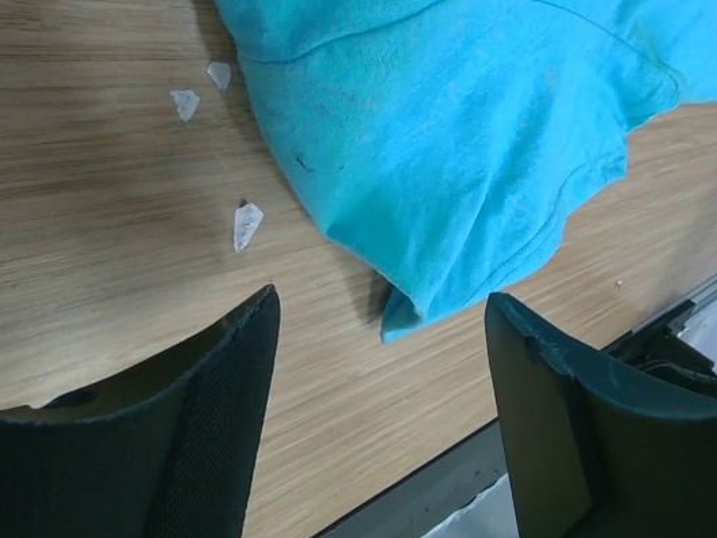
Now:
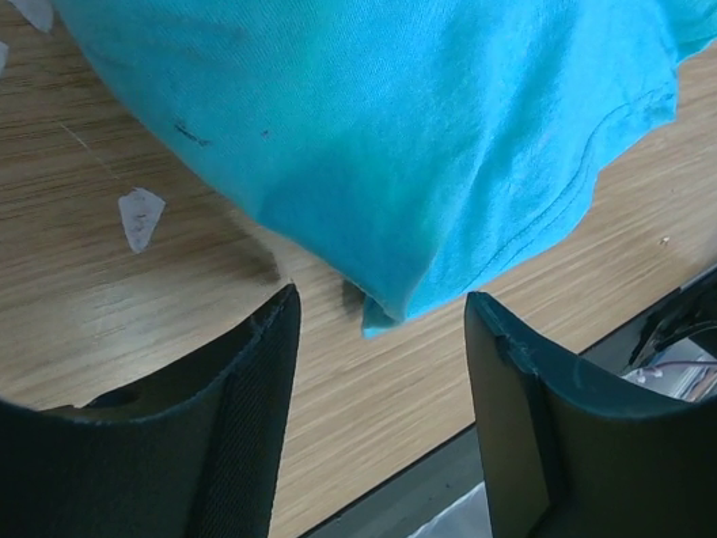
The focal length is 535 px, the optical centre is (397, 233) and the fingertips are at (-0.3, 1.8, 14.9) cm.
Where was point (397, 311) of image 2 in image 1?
[423, 309]
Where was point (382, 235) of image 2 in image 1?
[414, 252]
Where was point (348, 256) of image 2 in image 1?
[389, 265]
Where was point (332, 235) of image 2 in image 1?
[378, 248]
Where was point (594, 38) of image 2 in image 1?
[566, 111]
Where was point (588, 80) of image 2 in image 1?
[561, 142]
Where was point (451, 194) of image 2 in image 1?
[463, 222]
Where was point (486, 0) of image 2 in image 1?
[494, 81]
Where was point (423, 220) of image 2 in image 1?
[442, 241]
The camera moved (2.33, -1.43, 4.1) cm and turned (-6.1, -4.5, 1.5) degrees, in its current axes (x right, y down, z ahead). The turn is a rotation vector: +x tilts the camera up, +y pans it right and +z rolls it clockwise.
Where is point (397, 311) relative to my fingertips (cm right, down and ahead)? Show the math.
In image 1: (423, 309)
Lens distortion: small
Without the rotation = (423, 309) rotated by (6.1, 4.5, -1.5) degrees = (466, 251)
Parallax in x = 466 − 397 = 69 px
Pixels from centre = 466 − 397 = 69 px
Depth = (focal length × move right − pixels from centre × move ahead) ÷ parallax = (535 × 2.33 − 69 × 4.1) ÷ 69 = (1246.55 − 282.9) ÷ 69 = 963.65 ÷ 69 = 14.0 cm
Right of the camera = (x − centre x) × depth ÷ focal length = (397 − 397) × 14.0 ÷ 535 = 0.0 cm
Down from the camera = (y − centre y) × depth ÷ focal length = (311 − 233) × 14.0 ÷ 535 = 2.0 cm
From the fingertips = (right, down, depth) − fingertips = (0.0, 2.0, 14.0) − (-0.3, 1.8, 14.9) = (0.3, 0.2, -0.9) cm
Would the fingertips close on that exact spot? yes
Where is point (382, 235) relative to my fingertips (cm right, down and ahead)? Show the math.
In image 1: (414, 252)
Lens distortion: small
Without the rotation = (414, 252) rotated by (6.1, 4.5, -1.5) degrees = (456, 194)
Parallax in x = 456 − 382 = 74 px
Pixels from centre = 456 − 397 = 59 px
Depth = (focal length × move right − pixels from centre × move ahead) ÷ parallax = (535 × 2.33 − 59 × 4.1) ÷ 74 = (1246.55 − 241.9) ÷ 74 = 1004.65 ÷ 74 = 13.6 cm
Right of the camera = (x − centre x) × depth ÷ focal length = (382 − 397) × 13.6 ÷ 535 = -0.4 cm
Down from the camera = (y − centre y) × depth ÷ focal length = (235 − 233) × 13.6 ÷ 535 = 0.1 cm
From the fingertips = (right, down, depth) − fingertips = (-0.4, 0.1, 13.6) − (-0.3, 1.8, 14.9) = (-0.1, -1.7, -1.3) cm
Would the fingertips close on that exact spot? no
